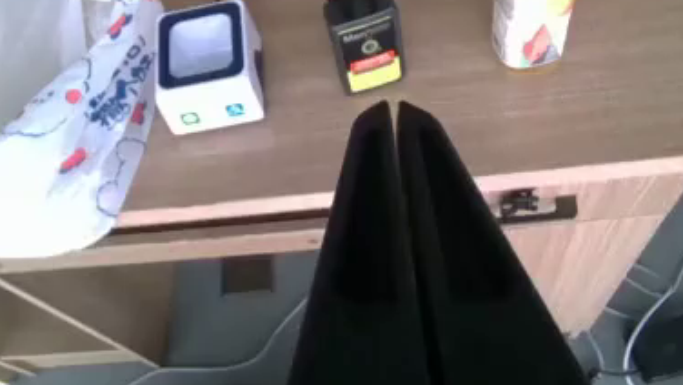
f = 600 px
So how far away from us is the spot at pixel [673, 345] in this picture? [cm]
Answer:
107.5 cm
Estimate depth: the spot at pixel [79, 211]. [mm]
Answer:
546 mm
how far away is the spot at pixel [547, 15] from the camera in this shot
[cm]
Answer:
47.5 cm
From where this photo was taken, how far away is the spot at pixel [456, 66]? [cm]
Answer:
57.3 cm
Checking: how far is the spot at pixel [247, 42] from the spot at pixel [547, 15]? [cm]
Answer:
27.5 cm
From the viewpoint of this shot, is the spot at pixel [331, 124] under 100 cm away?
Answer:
Yes
